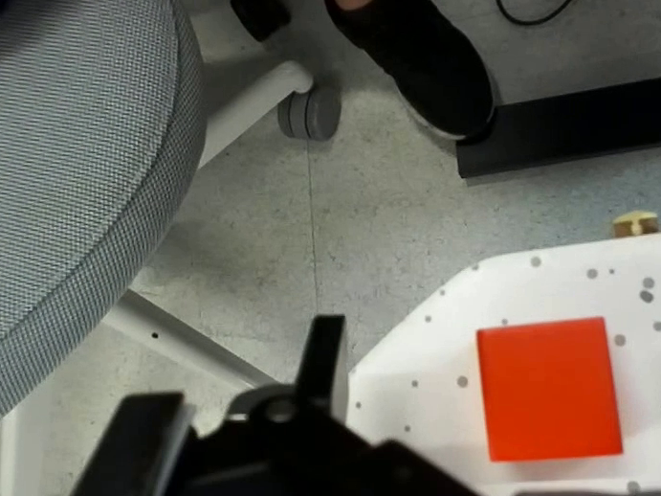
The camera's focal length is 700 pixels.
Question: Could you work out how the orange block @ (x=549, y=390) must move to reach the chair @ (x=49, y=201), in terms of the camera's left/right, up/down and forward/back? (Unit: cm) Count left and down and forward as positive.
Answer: 21.8, -5.9, 19.6

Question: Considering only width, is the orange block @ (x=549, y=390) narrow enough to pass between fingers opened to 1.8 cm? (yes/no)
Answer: no

